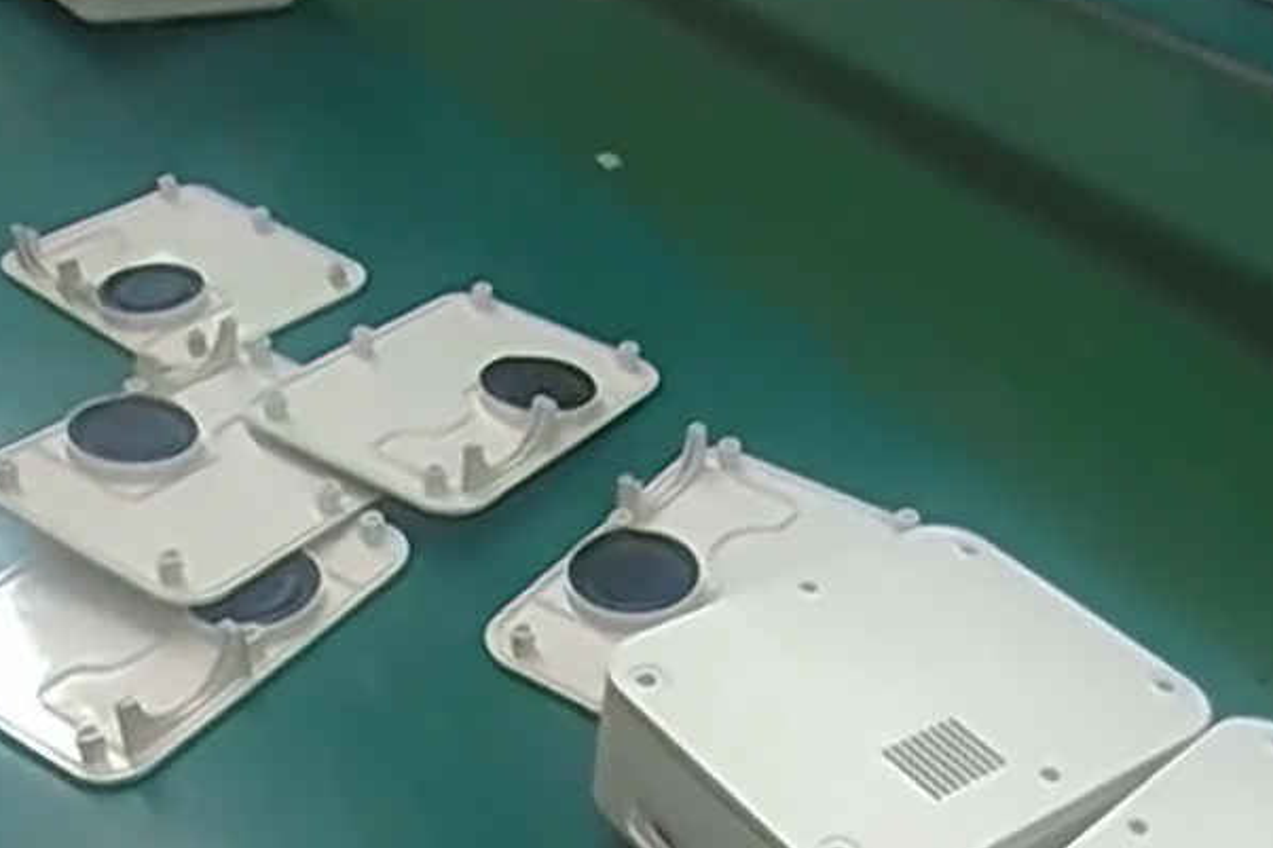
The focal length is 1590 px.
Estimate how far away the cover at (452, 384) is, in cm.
55.8
